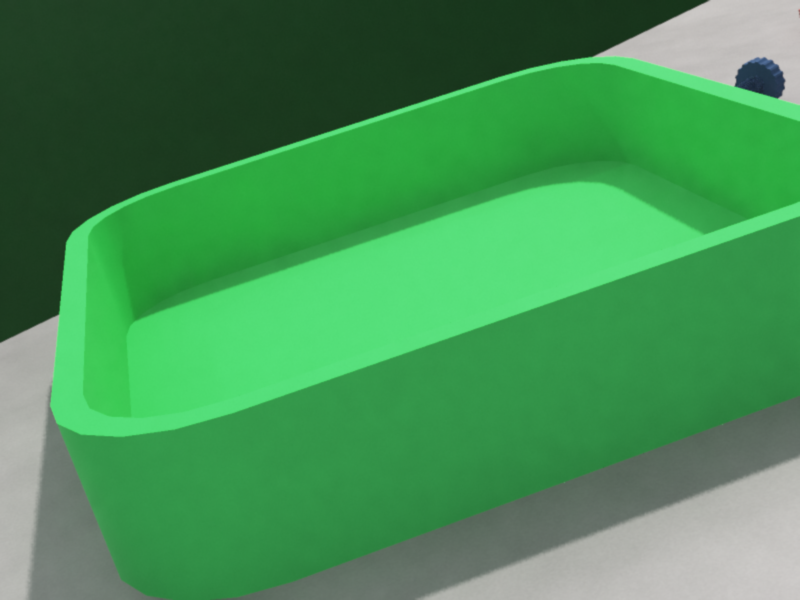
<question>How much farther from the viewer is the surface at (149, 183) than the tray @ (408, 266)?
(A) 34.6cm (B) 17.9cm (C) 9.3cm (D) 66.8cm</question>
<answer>A</answer>
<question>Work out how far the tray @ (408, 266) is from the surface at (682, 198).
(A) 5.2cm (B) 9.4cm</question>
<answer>B</answer>
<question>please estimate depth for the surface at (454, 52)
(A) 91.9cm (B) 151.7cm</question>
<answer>A</answer>
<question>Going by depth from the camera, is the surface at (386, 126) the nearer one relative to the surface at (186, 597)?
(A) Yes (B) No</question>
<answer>B</answer>
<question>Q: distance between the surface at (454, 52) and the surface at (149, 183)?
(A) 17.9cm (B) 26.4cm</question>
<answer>B</answer>
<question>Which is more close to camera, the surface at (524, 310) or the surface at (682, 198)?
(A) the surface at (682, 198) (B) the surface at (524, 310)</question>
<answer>B</answer>
